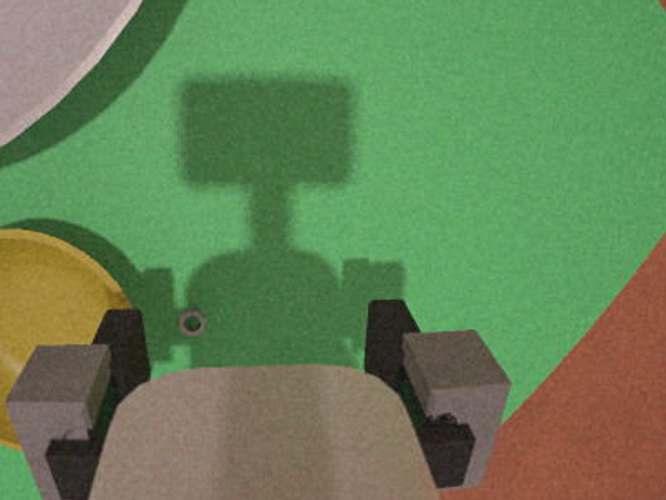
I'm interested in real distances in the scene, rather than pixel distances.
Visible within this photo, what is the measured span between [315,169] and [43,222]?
0.10 m

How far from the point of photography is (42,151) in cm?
17.3

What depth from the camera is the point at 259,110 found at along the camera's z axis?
0.612 ft

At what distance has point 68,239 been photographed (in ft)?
0.60

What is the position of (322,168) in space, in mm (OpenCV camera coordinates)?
(-4, -30, 197)

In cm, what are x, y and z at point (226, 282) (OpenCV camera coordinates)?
(-4.0, 1.2, 20.1)

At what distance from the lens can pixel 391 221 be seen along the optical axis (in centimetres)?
20.9

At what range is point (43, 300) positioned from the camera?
0.18 metres

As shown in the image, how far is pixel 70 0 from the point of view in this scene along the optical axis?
0.15 meters

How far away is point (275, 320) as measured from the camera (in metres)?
0.21

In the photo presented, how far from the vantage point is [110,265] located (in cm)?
18.9

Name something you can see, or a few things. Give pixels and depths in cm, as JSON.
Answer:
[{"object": "bowl", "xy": [4, 318], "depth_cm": 18.1}, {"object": "nut", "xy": [193, 328], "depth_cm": 20.1}]
